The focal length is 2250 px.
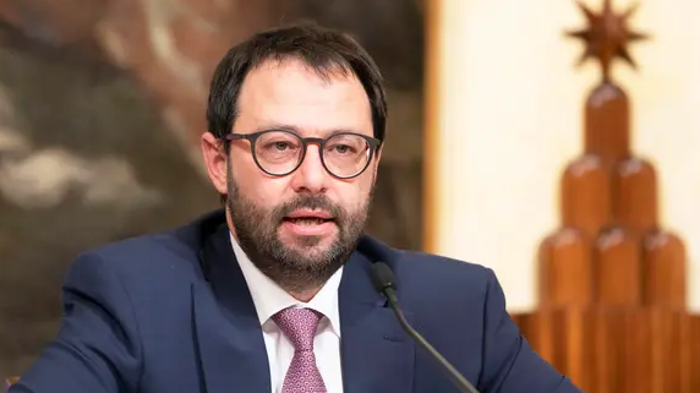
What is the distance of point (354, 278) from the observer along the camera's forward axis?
3.98 meters

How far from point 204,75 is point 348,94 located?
2343 mm

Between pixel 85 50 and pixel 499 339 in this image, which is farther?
pixel 85 50

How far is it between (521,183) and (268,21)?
34.3 inches

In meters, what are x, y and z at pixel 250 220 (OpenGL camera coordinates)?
(-0.17, -0.04, -3.72)

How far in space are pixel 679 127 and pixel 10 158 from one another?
191cm

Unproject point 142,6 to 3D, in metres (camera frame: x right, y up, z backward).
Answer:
(-0.55, 0.50, -5.98)

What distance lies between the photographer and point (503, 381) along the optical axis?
390cm

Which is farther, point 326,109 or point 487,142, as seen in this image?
point 487,142

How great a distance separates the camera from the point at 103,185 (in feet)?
19.3

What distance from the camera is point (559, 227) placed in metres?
6.19

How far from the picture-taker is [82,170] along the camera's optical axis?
5853 millimetres

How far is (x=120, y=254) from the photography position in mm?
3778

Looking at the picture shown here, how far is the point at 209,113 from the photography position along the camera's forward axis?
398 cm

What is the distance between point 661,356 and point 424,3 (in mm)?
1209

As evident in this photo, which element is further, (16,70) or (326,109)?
(16,70)

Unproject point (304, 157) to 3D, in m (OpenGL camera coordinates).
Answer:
(-0.07, 0.06, -3.60)

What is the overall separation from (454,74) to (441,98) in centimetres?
9

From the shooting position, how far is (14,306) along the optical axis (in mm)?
5723

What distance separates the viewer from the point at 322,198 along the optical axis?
143 inches

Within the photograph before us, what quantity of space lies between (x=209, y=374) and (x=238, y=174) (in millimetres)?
375
